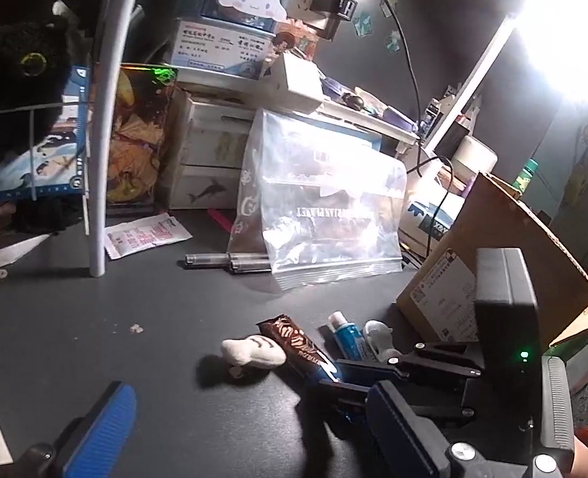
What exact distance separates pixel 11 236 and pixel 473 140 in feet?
2.60

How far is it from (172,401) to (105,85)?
20.4 cm

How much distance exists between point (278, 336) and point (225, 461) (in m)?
0.10

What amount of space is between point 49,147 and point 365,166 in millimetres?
331

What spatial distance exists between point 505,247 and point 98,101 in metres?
0.33

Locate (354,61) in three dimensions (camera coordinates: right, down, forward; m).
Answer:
(0.116, -0.324, 0.525)

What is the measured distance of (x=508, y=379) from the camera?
117 mm

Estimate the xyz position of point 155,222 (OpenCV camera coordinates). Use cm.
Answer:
(-14.2, -2.0, 31.7)

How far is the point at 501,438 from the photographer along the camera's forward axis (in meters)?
0.12

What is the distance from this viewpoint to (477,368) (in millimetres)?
191

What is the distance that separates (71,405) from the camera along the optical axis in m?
0.15

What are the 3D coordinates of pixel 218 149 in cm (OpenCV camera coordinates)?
(-7.6, -9.6, 33.0)

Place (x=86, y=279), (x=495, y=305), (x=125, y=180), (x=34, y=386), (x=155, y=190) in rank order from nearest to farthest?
(x=495, y=305) < (x=34, y=386) < (x=86, y=279) < (x=125, y=180) < (x=155, y=190)

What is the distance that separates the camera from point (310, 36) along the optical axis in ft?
1.16

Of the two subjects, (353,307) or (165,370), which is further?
(353,307)

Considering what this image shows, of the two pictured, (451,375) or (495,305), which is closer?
(495,305)

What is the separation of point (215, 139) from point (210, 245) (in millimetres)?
111

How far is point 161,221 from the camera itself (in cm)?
32.3

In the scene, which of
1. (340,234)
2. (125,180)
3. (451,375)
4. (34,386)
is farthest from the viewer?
(340,234)

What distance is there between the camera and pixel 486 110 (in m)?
0.66

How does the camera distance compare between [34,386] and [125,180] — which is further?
[125,180]

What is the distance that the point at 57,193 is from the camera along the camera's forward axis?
0.19 meters

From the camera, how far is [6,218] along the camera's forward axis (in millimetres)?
226
